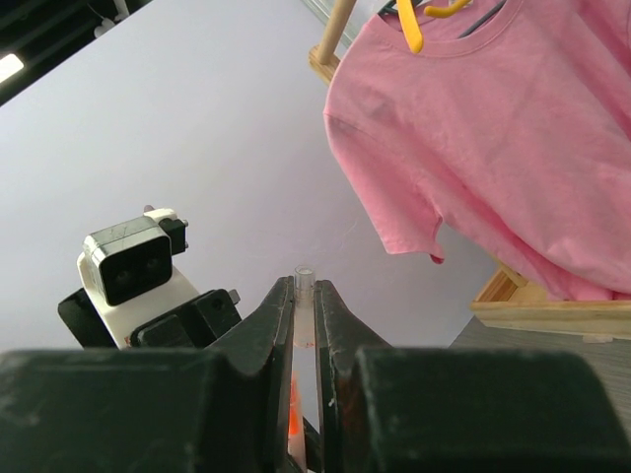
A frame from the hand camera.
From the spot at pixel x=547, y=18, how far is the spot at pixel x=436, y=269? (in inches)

19.4 inches.

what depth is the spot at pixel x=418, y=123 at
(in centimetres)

48.6 centimetres.

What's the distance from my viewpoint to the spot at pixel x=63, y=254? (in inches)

28.3 inches.

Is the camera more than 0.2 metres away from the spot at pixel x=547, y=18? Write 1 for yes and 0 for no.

1

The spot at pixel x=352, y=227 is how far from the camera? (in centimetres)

81.3 centimetres.

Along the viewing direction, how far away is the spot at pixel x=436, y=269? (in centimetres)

83.3 centimetres.

